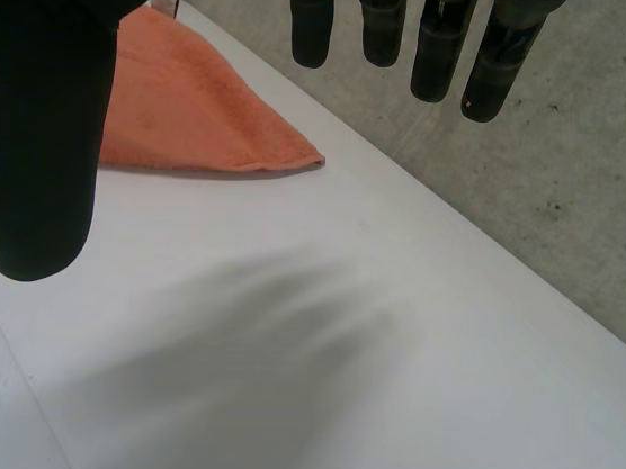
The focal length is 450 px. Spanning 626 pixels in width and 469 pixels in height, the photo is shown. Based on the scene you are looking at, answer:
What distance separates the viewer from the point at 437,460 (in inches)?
8.60

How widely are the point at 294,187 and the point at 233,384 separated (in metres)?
0.211

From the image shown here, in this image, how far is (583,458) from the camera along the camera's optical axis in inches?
11.32

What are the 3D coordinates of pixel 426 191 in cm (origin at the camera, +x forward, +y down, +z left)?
(59.7, -5.7, -15.0)

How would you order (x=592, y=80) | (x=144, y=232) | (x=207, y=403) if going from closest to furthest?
1. (x=207, y=403)
2. (x=144, y=232)
3. (x=592, y=80)

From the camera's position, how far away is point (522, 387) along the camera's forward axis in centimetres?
31.6

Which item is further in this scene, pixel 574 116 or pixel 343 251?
pixel 574 116

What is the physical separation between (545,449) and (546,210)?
34.3cm

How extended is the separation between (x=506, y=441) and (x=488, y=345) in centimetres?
8.7

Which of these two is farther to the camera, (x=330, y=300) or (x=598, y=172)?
(x=598, y=172)

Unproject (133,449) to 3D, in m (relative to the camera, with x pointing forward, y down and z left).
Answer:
(0.150, 0.073, 0.061)

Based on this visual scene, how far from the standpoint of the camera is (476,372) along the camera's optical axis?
0.298 metres

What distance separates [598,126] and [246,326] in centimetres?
48.0

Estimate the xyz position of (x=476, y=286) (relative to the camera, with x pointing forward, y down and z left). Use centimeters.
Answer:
(41.7, 4.8, -15.1)

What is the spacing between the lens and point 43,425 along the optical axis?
141mm

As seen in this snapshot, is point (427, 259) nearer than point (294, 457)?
No

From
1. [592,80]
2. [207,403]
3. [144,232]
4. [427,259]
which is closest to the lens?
[207,403]

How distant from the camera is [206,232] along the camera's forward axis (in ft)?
0.868

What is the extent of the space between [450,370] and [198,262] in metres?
0.170

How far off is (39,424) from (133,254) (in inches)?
3.73

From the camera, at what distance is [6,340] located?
0.156 metres

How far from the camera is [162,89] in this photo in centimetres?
38.1

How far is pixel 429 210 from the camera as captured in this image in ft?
1.745
